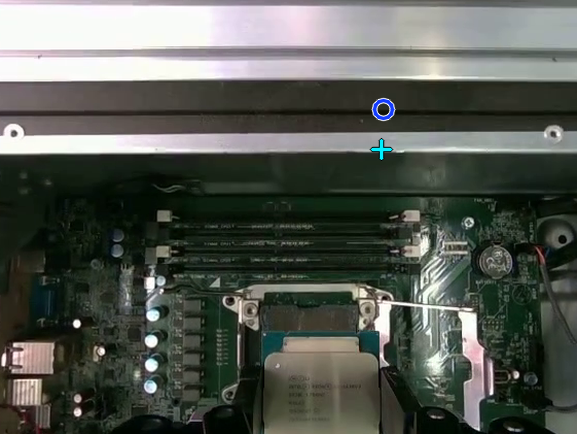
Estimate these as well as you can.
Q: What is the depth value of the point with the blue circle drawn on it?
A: About 4.0 inches.
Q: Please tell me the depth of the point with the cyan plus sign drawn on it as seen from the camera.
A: About 4.0 inches.
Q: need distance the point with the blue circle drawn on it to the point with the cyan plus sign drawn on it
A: About 0.4 inches.
